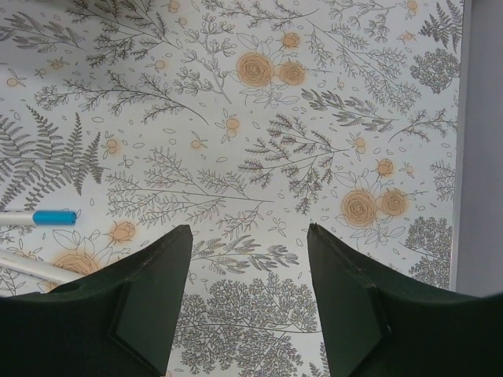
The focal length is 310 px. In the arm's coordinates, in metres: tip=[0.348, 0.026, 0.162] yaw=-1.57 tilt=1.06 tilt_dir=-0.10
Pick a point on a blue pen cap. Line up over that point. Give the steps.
Blue pen cap: at (42, 217)
Going straight down, the gripper lands at: (225, 239)
Offset right in the image ≈ -0.157 m
Offset up in the image ≈ 0.018 m
Image right, in the arm's axes = (cos(yaw), sin(yaw)) = (cos(-1.57), sin(-1.57)) = (0.001, -1.000)
Image up, in the arm's axes = (-sin(yaw), cos(yaw)) = (1.000, 0.001)
Move = offset right * image right + offset up * image up = -0.157 * (0.001, -1.000) + 0.018 * (1.000, 0.001) = (0.018, 0.157) m
Target = tip + move = (0.348, 0.026) + (0.018, 0.157) = (0.366, 0.183) m
Distance to move = sqrt(0.018^2 + 0.157^2) = 0.158 m
Already lined up (within 0.02 m)? 0.158 >= 0.02, so no
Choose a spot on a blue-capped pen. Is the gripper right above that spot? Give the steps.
Blue-capped pen: at (9, 217)
Going straight down, the gripper lands at: (225, 239)
Offset right in the image ≈ -0.184 m
Offset up in the image ≈ 0.018 m
Image right, in the arm's axes = (cos(yaw), sin(yaw)) = (cos(-1.57), sin(-1.57)) = (0.001, -1.000)
Image up, in the arm's axes = (-sin(yaw), cos(yaw)) = (1.000, 0.001)
Move = offset right * image right + offset up * image up = -0.184 * (0.001, -1.000) + 0.018 * (1.000, 0.001) = (0.018, 0.184) m
Target = tip + move = (0.348, 0.026) + (0.018, 0.184) = (0.366, 0.210) m
Distance to move = sqrt(0.018^2 + 0.184^2) = 0.185 m
Lined up (within 0.02 m)? 0.185 >= 0.02, so no
